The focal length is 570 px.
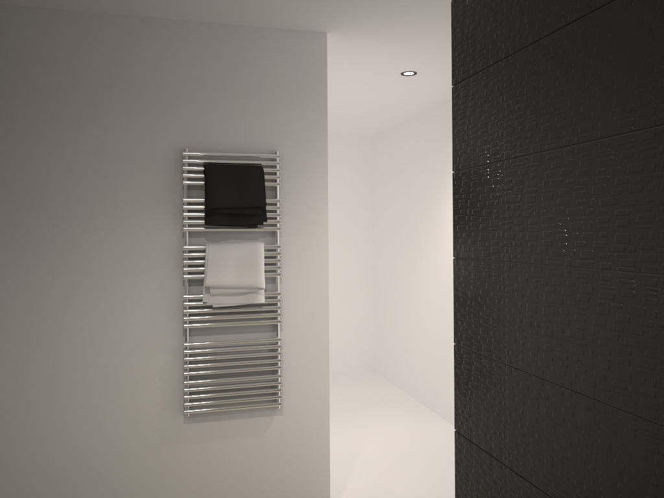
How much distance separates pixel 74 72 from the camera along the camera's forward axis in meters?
2.66

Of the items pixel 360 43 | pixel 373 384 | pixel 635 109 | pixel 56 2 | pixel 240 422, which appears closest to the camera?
pixel 635 109

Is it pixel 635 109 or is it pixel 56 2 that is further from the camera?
pixel 56 2

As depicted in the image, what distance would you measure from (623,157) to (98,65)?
2353mm

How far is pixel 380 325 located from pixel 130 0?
13.9 feet

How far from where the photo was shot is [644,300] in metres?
1.11

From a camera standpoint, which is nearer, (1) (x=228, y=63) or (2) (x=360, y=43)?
(1) (x=228, y=63)

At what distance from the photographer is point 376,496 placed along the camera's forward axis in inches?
128

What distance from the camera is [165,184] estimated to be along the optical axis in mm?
2763

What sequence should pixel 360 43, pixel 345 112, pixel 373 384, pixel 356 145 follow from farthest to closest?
pixel 356 145, pixel 373 384, pixel 345 112, pixel 360 43

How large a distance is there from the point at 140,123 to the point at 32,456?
5.25ft

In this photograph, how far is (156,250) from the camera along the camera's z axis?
2.75m

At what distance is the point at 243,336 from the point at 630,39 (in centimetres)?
220

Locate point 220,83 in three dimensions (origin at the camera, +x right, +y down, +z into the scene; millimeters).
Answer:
(-549, -721, 2836)

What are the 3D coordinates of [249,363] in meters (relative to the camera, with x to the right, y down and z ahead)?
(-0.40, 0.65, 2.82)

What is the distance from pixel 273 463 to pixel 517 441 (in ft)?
5.55

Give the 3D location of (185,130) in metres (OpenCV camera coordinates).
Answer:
(-0.71, -0.49, 2.79)

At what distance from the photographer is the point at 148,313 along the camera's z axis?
2737 mm

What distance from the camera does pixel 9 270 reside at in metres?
2.58

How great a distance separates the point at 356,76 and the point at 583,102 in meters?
2.67

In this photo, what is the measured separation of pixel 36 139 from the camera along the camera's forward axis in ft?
8.58

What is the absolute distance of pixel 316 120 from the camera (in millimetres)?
2962

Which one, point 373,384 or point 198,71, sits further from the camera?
point 373,384
